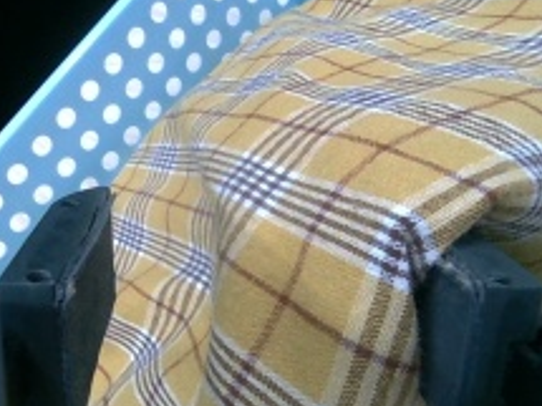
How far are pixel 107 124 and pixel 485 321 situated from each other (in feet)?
0.62

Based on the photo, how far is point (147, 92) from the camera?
0.24 meters

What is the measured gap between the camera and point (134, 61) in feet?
0.76

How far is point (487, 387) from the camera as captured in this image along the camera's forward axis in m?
0.08

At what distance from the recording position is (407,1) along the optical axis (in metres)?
0.22

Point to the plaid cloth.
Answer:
[414, 142]

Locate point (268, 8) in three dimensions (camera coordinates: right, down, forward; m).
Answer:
(-0.002, -0.097, 0.275)

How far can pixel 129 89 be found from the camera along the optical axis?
0.23 m

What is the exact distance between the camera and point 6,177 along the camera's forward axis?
207 millimetres

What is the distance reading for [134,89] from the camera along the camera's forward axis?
236 mm

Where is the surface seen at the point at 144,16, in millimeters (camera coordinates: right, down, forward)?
(-54, -80, 227)

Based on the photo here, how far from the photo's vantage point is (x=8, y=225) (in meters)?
0.21

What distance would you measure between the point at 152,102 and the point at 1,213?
0.08m
